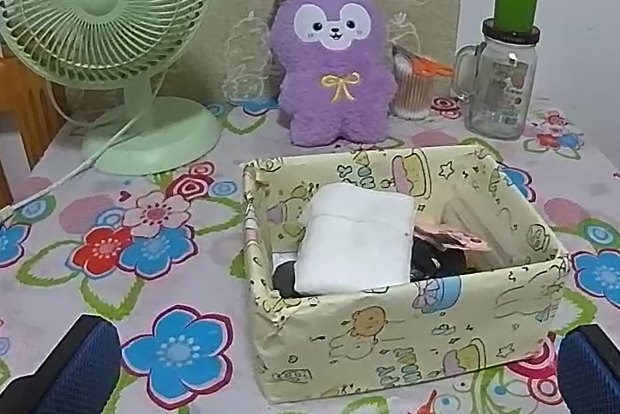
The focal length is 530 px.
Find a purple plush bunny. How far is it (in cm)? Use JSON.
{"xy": [330, 63], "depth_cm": 59.0}
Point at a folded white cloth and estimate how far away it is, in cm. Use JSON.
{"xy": [358, 248], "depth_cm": 32.7}
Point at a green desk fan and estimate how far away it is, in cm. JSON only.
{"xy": [111, 16], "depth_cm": 42.4}
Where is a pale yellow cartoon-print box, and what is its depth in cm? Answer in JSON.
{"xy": [399, 343], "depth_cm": 30.1}
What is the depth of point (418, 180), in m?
0.423
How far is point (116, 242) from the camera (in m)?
0.456
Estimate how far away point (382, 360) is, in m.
0.308
